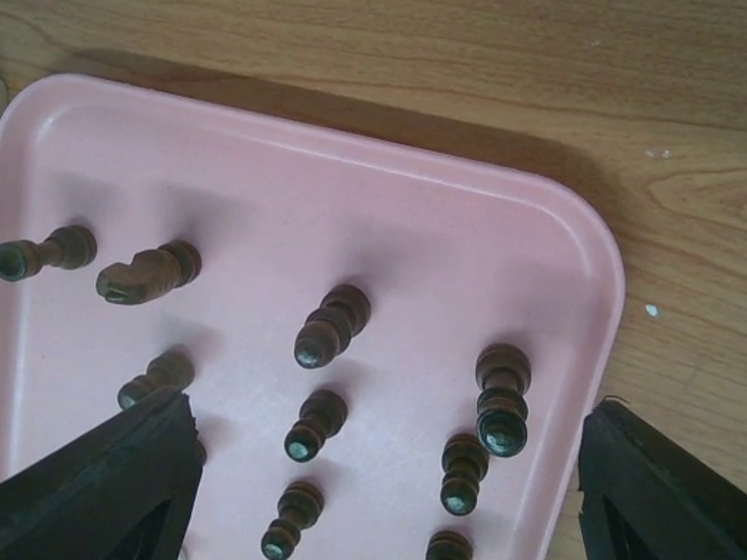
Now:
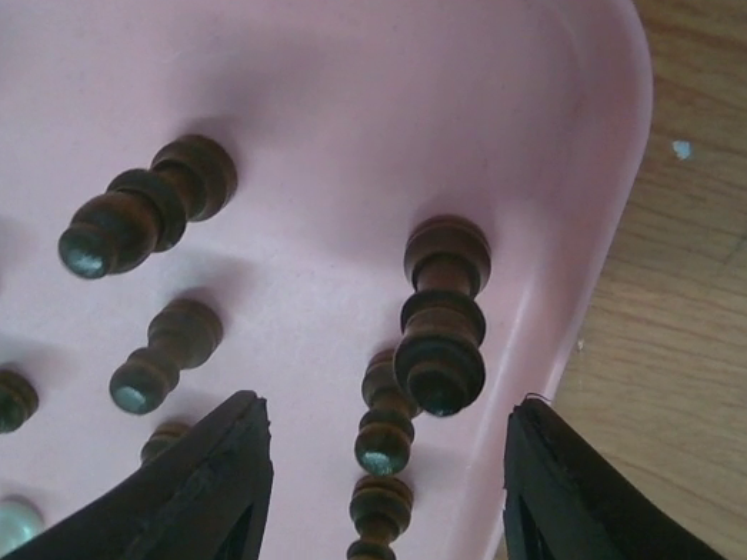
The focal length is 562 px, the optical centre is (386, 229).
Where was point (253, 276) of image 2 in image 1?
[374, 377]
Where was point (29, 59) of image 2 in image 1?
[251, 234]
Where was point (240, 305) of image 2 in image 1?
[362, 396]
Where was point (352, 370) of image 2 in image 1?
[433, 448]
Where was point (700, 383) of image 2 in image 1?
hidden
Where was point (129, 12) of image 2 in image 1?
[317, 212]
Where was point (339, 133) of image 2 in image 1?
[437, 289]
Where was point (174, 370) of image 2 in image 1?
[323, 436]
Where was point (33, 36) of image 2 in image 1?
[257, 221]
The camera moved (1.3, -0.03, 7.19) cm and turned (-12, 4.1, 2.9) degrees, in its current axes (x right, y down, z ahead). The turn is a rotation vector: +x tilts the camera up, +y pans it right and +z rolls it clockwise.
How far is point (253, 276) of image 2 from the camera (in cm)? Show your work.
Same point in image 1: (374, 377)
Lens distortion: small
Without the rotation = (374, 377) rotated by (12, -4.1, -2.9) degrees = (339, 258)
Parallax in x = 339 - 253 = 86 px
Pixels from centre = 339 - 386 = -47 px
Depth = (focal length × move right - pixels from centre × move ahead) / parallax = (562 × 1.3 - (-47) × 7.19) / 86 = (730.6 - (-337.93)) / 86 = 1068.53 / 86 = 12.4 cm
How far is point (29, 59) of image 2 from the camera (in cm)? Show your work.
Same point in image 1: (251, 234)
Lens distortion: small
Without the rotation = (251, 234) rotated by (12, -4.1, -2.9) degrees = (202, 122)
Parallax in x = 202 - 29 = 173 px
Pixels from centre = 202 - 386 = -184 px
Depth = (focal length × move right - pixels from centre × move ahead) / parallax = (562 × 1.3 - (-184) × 7.19) / 173 = (730.6 - (-1322.96)) / 173 = 2053.56 / 173 = 11.9 cm
